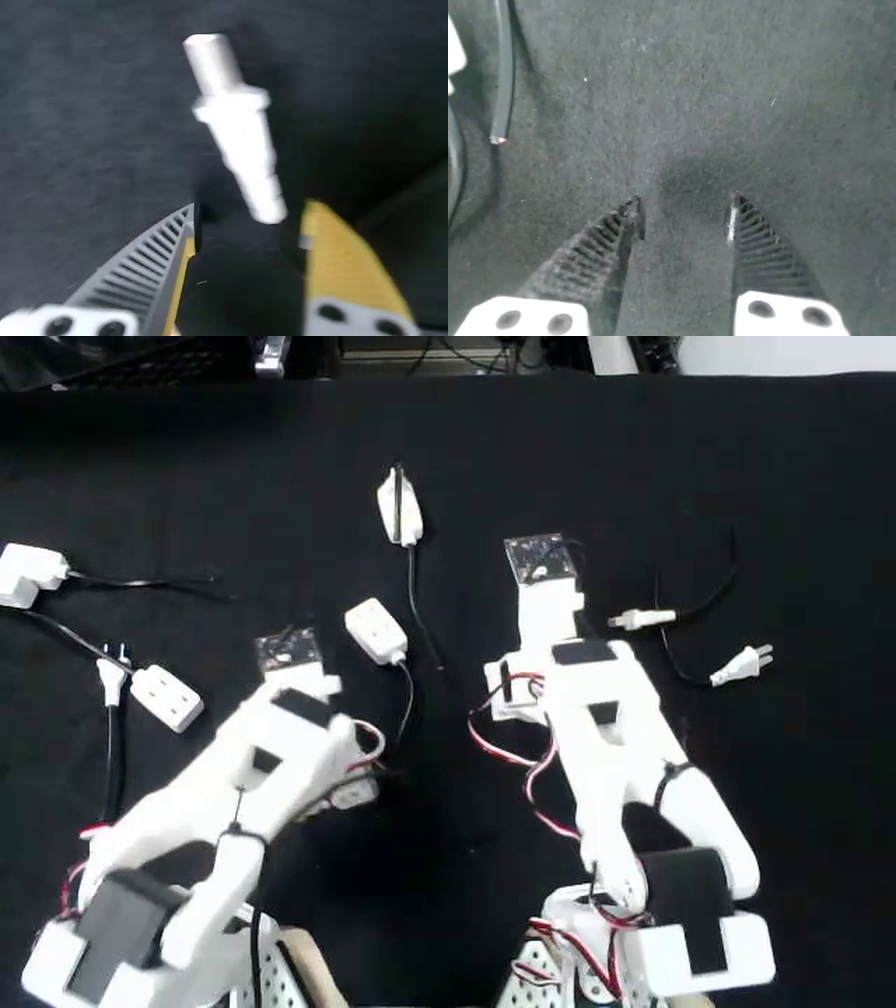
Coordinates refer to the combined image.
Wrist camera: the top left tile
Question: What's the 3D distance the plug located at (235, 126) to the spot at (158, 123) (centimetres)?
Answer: ~2.7cm

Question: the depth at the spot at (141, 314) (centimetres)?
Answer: ~7.8cm

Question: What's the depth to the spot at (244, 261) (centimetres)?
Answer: ~14.0cm

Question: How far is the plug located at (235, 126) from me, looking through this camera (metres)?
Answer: ~0.103m

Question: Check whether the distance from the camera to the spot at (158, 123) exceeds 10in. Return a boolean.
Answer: False

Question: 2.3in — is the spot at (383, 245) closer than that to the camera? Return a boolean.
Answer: False

